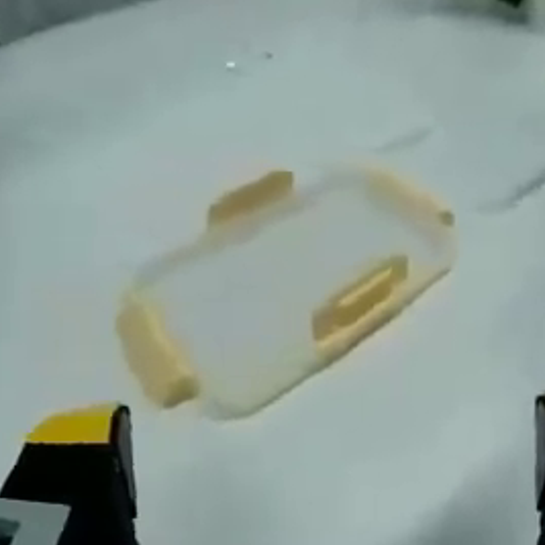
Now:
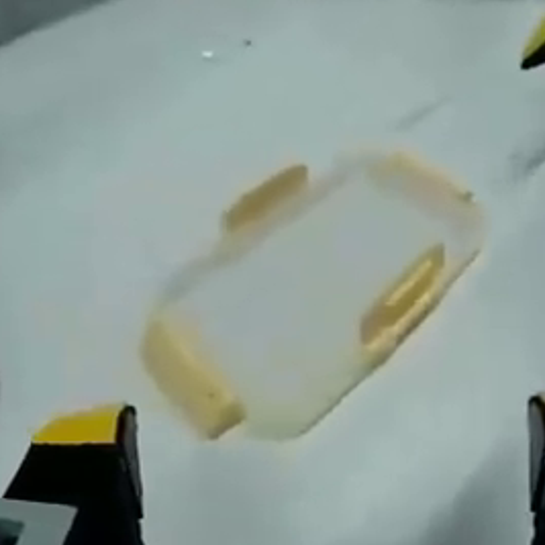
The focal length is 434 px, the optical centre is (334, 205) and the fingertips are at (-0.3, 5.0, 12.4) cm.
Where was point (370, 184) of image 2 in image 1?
[362, 196]
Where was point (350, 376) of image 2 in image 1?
[300, 369]
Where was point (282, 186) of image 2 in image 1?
[267, 189]
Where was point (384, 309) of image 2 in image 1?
[336, 309]
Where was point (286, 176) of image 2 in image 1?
[271, 180]
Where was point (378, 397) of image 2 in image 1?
[327, 393]
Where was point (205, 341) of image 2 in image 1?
[174, 324]
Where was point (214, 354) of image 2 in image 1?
[180, 336]
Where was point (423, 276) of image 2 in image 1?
[381, 284]
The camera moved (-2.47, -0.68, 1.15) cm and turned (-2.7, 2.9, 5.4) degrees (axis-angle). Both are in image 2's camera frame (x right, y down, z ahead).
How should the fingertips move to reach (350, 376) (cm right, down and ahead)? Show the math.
Same point in image 1: (300, 369)
Lens distortion: small
Without the rotation = (300, 369) rotated by (2.7, -2.9, -5.4) degrees = (293, 350)
Disparity in x = 293 − 350 = -57 px
Pixels from centre = 293 − 334 = -41 px
Depth = (focal length × move right − pixels from centre × move ahead) ÷ disparity = (434 × (-2.47) − (-41) × 1.15) ÷ (-57) = (-1071.98 − (-47.15)) ÷ (-57) = -1024.83 ÷ (-57) = 18.0 cm
Right of the camera ≈ 0.7 cm
Down from the camera ≈ 7.5 cm
Offset = (right, down, depth) − fingertips = (0.7, 7.5, 18.0) − (-0.3, 5.0, 12.4) = (1.0, 2.5, 5.6) cm
If I closed now, would that point be between the fingertips? no
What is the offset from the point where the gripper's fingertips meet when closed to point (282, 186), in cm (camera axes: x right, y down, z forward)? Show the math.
Same point in image 1: (267, 189)
Lens distortion: small
Without the rotation = (267, 189) rotated by (2.7, -2.9, -5.4) degrees = (242, 176)
Disparity in x = 242 − 282 = -40 px
Pixels from centre = 242 − 334 = -92 px
Depth = (focal length × move right − pixels from centre × move ahead) ÷ disparity = (434 × (-2.47) − (-92) × 1.15) ÷ (-40) = (-1071.98 − (-105.8)) ÷ (-40) = -966.18 ÷ (-40) = 24.2 cm
Right of the camera = (x − centre x) × depth ÷ focal length = (282 − 334) × 24.2 ÷ 434 = -2.9 cm
Down from the camera = (y − centre y) × depth ÷ focal length = (186 − 205) × 24.2 ÷ 434 = -1.1 cm
Offset = (right, down, depth) − fingertips = (-2.9, -1.1, 24.2) − (-0.3, 5.0, 12.4) = (-2.6, -6.1, 11.8) cm
If I closed now, would that point be between the fingertips? no
